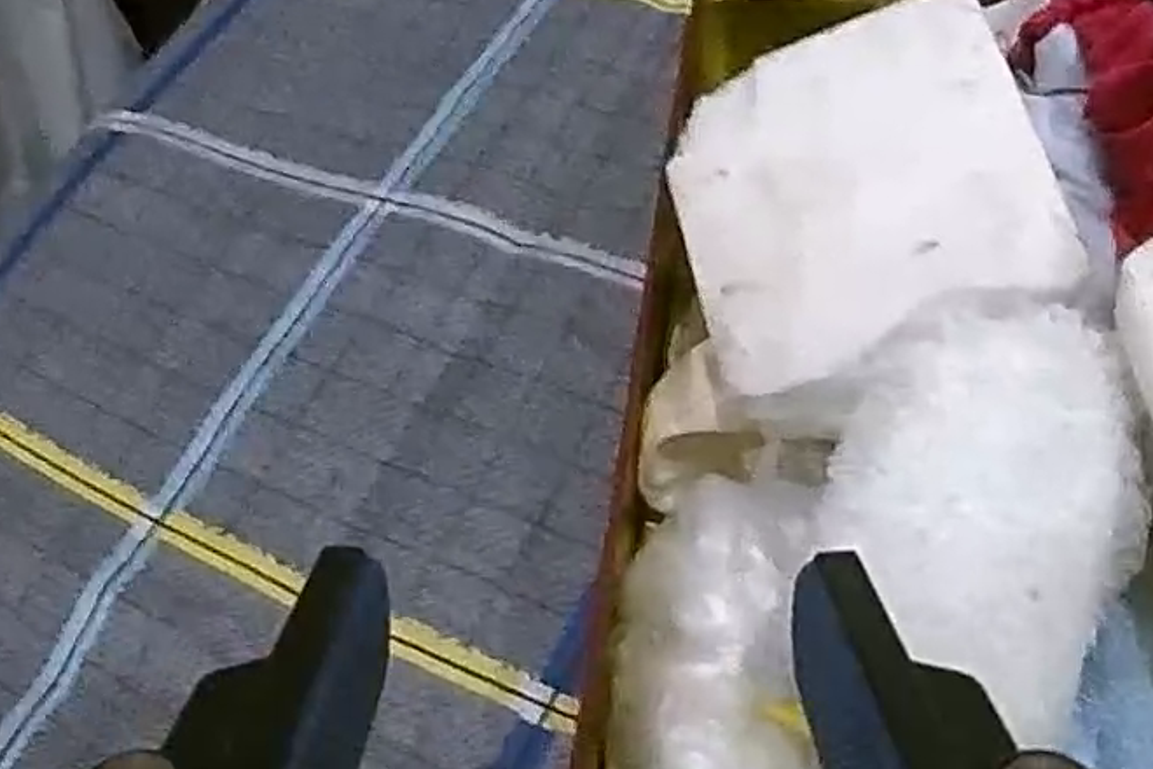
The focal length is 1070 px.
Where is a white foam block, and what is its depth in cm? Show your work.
Location: (870, 179)
Edge pixels: (691, 266), (1031, 130)
Size in the image = sqrt((1031 - 691)^2 + (266 - 130)^2) = 366 px
Actual size ≈ 7.0 cm
Depth = focal length * actual size / size in the image = 1070 * 7.0 / 366 = 20.5 cm
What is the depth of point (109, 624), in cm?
22.2
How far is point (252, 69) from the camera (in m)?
0.34
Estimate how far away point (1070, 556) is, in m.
0.14
